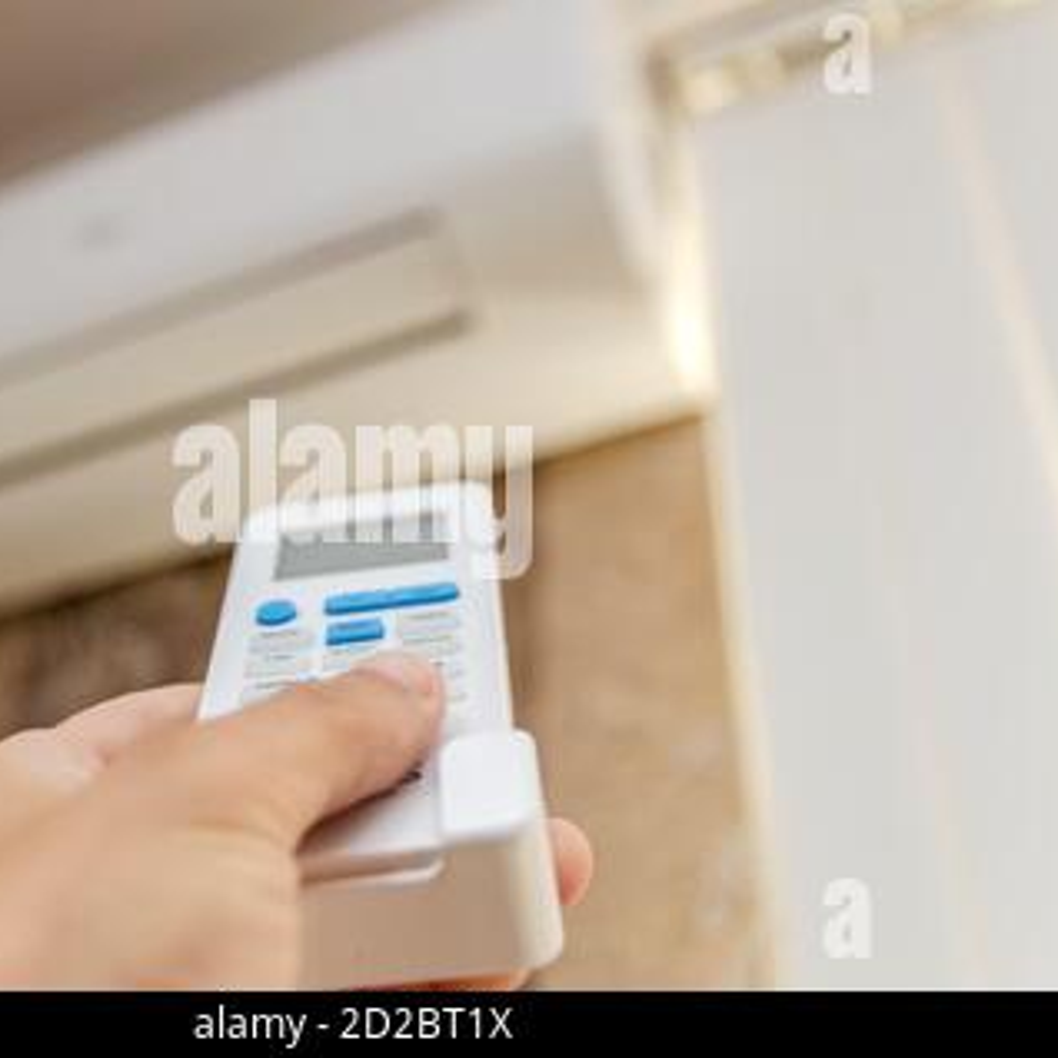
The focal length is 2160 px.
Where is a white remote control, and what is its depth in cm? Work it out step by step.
Position in the image: (467, 790)
Edge pixels: (347, 497), (460, 976)
Size in pixels = √((460 − 347)² + (976 − 497)²) = 492 px
Actual size ≈ 9.5 cm
Distance from the camera = focal length × actual size ÷ size in pixels = 2160 × 9.5 ÷ 492 = 41.7 cm
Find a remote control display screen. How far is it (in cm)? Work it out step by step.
Position in the image: (360, 547)
Edge pixels: (277, 560), (444, 537)
Size in pixels = √((444 − 277)² + (560 − 537)²) = 169 px
Actual size ≈ 3.7 cm
Distance from the camera = focal length × actual size ÷ size in pixels = 2160 × 3.7 ÷ 169 = 47.3 cm
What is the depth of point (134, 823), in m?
0.379
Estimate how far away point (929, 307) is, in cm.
70.7
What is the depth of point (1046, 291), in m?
0.663
